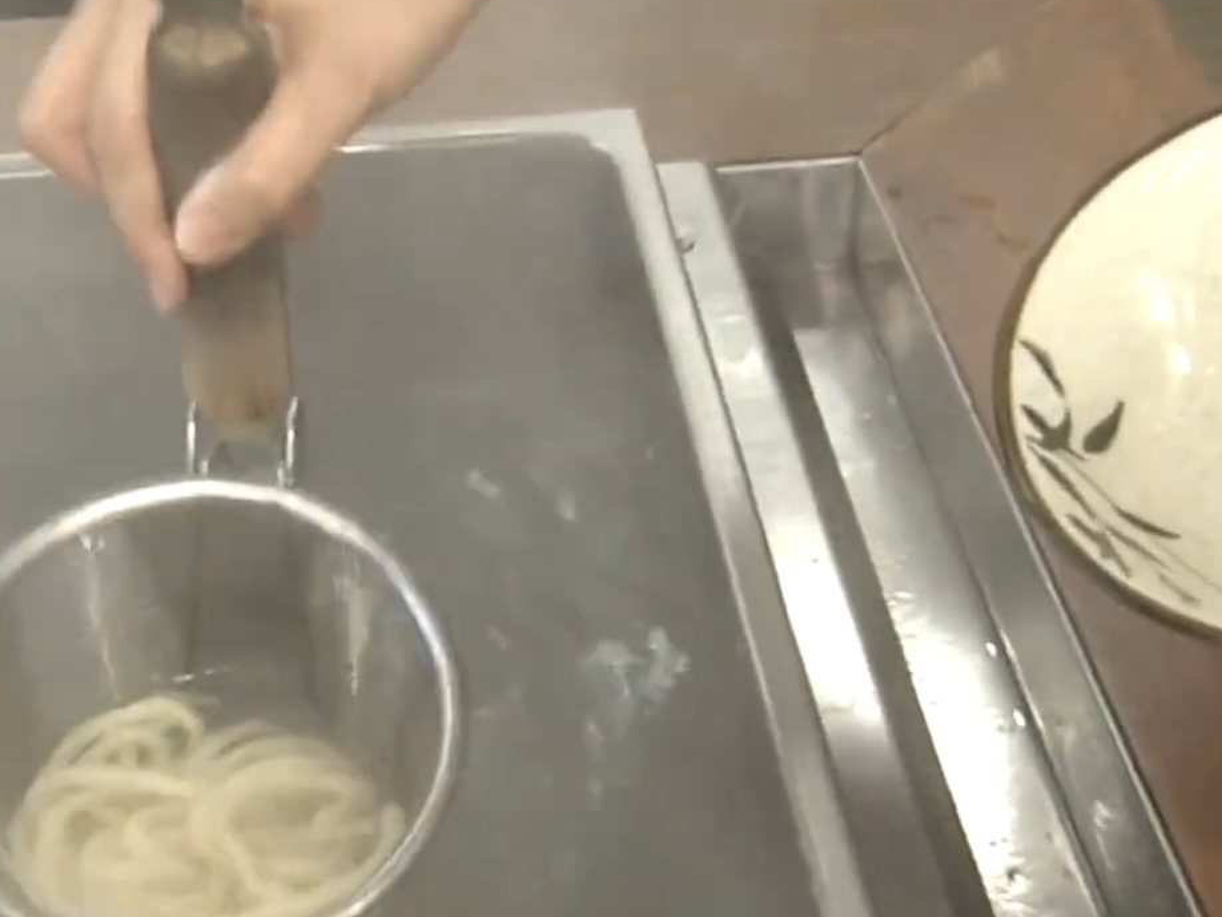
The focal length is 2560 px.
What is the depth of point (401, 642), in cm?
70.2
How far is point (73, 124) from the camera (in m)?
0.655
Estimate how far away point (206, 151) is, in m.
0.621
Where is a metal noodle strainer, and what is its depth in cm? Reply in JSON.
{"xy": [196, 537], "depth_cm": 71.7}
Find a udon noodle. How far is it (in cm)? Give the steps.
Pixel: (196, 829)
Endpoints: (11, 827), (405, 832)
Size in the image = sqrt((405 - 11)**2 + (832 - 827)**2) = 394 px
Real size ~ 10.9 cm
Depth = focal length * real size / size in the image = 2560 * 10.9 / 394 = 70.8 cm
